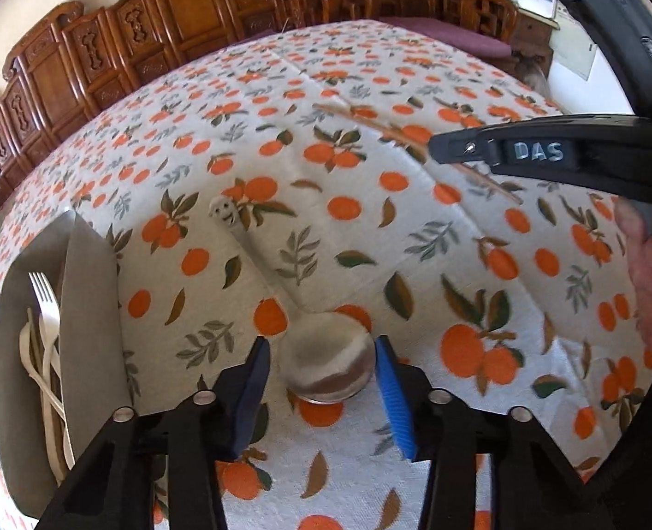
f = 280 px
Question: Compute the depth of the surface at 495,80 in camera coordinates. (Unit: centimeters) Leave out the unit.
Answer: 27.8

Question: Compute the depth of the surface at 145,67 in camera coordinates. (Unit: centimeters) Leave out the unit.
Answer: 77.9

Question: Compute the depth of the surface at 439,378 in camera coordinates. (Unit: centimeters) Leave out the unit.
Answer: 11.8

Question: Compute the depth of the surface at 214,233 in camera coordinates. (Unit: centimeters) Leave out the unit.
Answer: 17.7

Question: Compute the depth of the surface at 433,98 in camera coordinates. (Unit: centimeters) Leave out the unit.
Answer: 24.5

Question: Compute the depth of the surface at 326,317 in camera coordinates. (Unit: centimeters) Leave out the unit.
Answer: 13.1

